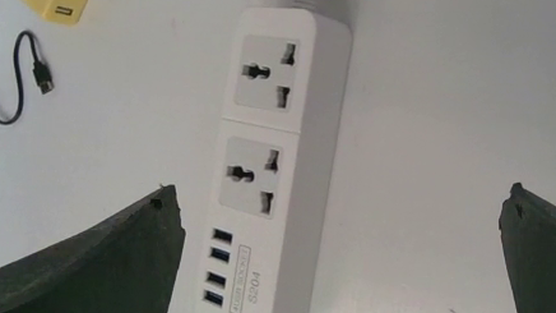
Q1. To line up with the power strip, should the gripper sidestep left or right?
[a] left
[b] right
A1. [a] left

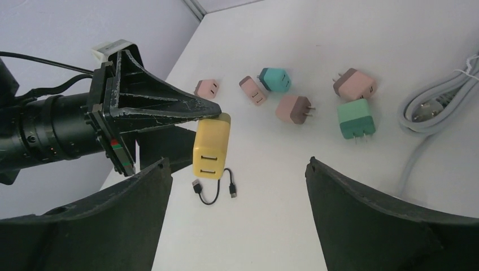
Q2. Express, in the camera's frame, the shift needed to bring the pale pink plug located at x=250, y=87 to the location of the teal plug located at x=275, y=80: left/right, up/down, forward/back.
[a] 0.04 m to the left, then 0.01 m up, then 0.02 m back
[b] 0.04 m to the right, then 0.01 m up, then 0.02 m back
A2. [b] 0.04 m to the right, then 0.01 m up, then 0.02 m back

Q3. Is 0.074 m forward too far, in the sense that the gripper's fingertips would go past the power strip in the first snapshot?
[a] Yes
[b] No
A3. [b] No

